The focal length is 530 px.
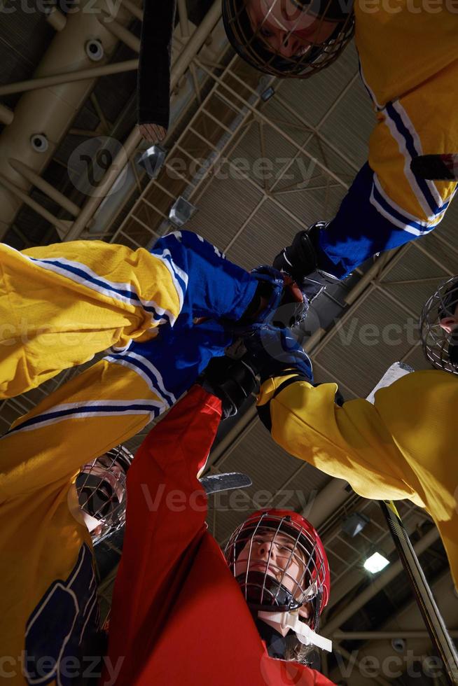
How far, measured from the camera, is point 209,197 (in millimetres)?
7188

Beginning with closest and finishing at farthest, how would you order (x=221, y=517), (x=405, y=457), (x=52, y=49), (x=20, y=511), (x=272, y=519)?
(x=405, y=457), (x=20, y=511), (x=272, y=519), (x=52, y=49), (x=221, y=517)

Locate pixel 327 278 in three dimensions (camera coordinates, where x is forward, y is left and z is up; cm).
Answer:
(250, -46, 30)

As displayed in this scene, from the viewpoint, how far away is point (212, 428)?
94.7 inches

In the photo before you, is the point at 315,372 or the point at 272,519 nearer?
the point at 272,519

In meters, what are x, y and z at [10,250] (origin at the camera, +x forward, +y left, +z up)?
(1.68, 0.69, 0.29)

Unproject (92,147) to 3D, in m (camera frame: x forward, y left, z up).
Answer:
(7.32, 1.88, 2.69)

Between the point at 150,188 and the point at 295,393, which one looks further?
the point at 150,188

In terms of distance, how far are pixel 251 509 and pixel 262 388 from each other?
6.17m

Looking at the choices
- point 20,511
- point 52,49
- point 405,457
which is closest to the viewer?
point 405,457

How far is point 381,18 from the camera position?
1.85m

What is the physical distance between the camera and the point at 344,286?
7352 mm

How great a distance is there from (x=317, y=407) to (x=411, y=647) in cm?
690

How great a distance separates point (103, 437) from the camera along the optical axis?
2.16 metres

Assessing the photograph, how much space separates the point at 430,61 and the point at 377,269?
533 centimetres

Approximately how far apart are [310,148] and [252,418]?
12.2 ft

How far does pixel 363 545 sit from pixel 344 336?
3199 millimetres

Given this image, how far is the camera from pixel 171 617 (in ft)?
6.30

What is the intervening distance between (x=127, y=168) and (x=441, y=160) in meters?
5.90

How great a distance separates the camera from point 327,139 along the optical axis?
6.80m

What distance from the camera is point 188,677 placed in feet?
5.96

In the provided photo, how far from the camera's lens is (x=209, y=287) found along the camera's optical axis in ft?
7.14

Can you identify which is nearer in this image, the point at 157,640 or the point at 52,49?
the point at 157,640
